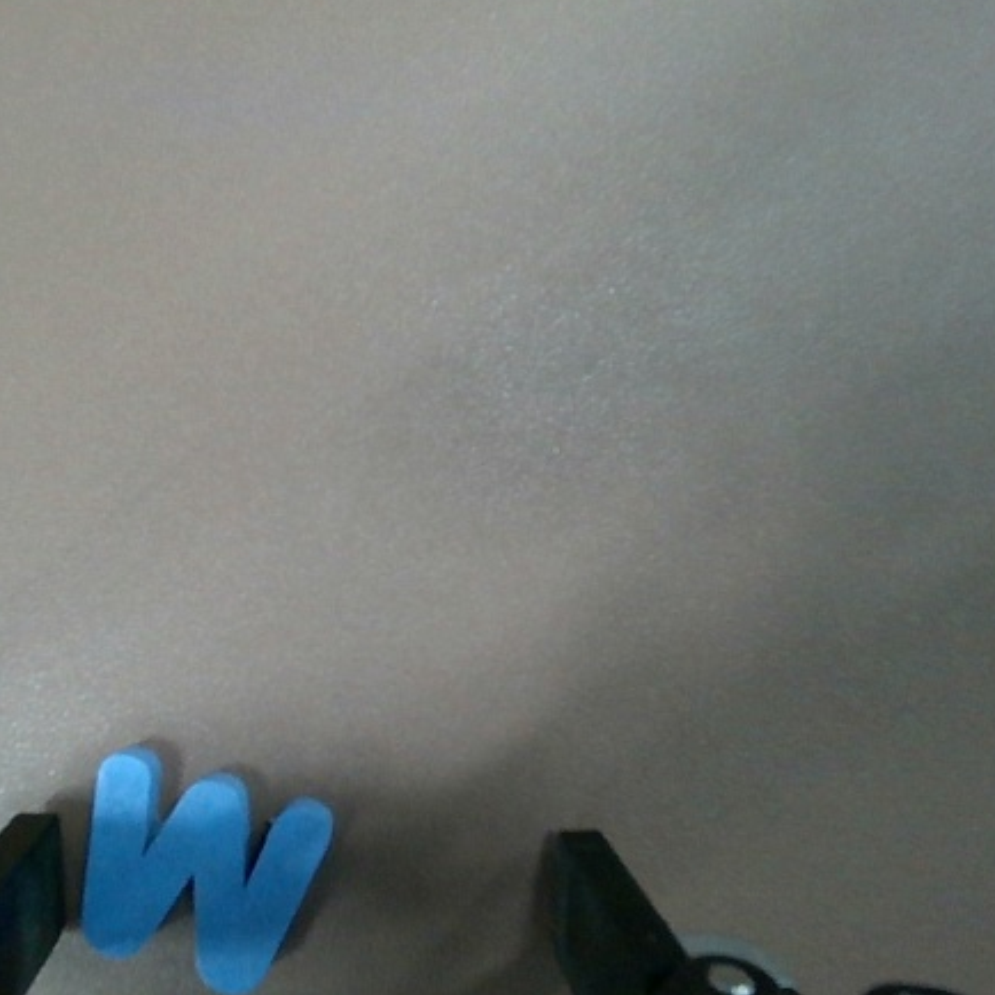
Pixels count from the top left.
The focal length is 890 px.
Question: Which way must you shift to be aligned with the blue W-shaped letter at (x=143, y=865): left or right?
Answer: left

